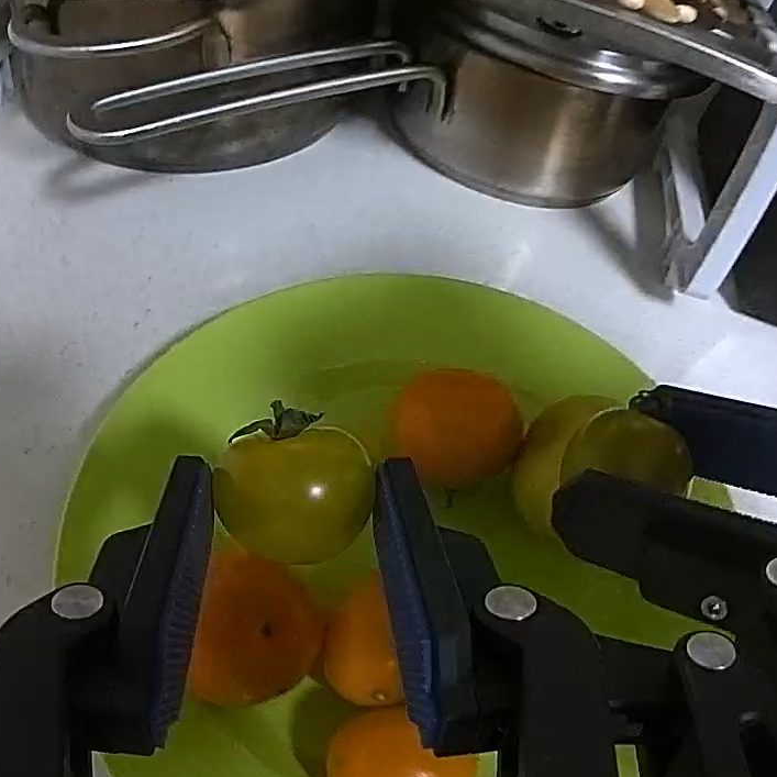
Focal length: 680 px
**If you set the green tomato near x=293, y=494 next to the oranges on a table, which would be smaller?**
The green tomato.

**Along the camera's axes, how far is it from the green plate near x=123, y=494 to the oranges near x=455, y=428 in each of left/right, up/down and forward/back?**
Right 9.8 cm, up 2.1 cm and back 0.1 cm.

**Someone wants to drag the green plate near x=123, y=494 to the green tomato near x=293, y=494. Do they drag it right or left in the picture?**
Right.

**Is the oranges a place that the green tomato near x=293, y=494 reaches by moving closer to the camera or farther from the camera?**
Farther.

